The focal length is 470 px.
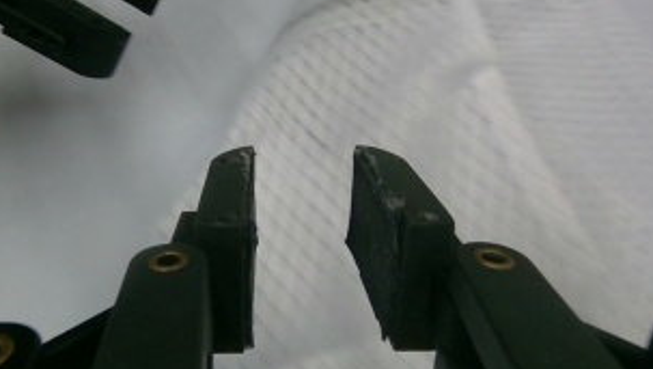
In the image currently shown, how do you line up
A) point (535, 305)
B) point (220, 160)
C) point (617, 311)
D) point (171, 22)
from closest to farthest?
point (535, 305) < point (220, 160) < point (617, 311) < point (171, 22)

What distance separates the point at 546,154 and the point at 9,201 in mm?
249

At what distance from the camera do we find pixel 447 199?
190 millimetres

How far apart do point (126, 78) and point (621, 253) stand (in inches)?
9.47

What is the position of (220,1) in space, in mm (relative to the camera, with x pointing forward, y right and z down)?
(271, -63, -109)

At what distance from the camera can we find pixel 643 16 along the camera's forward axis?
21.7 cm

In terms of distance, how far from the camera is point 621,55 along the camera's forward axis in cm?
20.9

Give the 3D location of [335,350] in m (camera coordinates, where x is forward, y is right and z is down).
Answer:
(0.169, 0.003, 0.059)

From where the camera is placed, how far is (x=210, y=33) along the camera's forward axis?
0.26 metres

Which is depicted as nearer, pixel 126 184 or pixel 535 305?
pixel 535 305

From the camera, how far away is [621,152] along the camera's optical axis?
0.615ft

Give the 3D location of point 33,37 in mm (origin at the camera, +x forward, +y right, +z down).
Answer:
(157, -106, -53)

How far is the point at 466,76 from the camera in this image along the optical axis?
0.22m

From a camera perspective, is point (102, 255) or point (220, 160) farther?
point (102, 255)

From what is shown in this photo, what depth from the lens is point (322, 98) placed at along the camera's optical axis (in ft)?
0.71

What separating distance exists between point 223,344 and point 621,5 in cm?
23.2

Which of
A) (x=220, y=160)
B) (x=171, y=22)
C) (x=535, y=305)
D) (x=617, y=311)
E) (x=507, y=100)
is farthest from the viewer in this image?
(x=171, y=22)

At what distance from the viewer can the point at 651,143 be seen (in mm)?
187

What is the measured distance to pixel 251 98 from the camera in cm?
22.5

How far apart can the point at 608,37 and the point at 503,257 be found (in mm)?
184

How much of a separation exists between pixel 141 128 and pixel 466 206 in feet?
0.52

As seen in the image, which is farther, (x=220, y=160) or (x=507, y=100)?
(x=507, y=100)

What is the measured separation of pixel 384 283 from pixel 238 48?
0.651 ft
